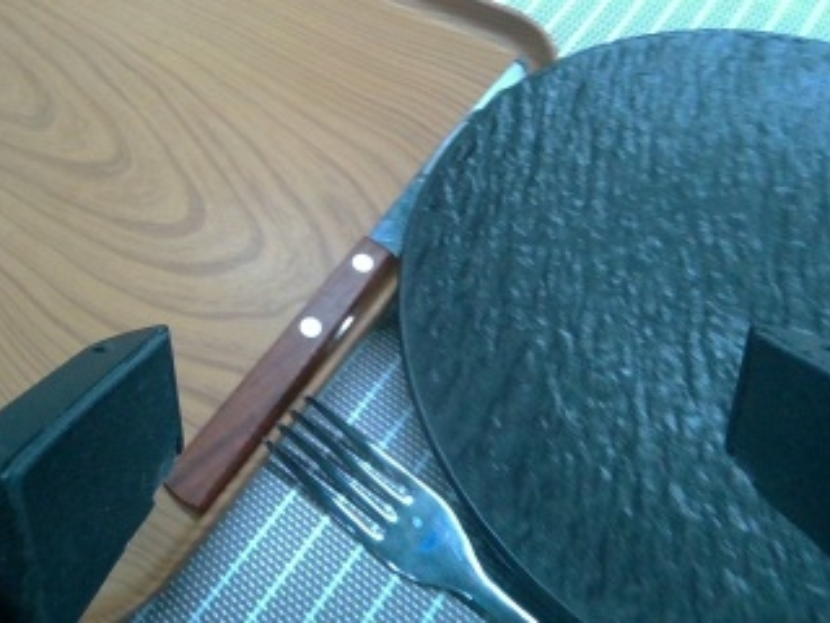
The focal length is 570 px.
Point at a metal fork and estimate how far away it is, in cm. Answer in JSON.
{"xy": [374, 499], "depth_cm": 16.5}
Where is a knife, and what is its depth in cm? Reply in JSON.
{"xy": [359, 284], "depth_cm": 18.2}
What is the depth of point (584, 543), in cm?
13.9
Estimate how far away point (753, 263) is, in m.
0.176
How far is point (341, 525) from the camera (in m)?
0.163
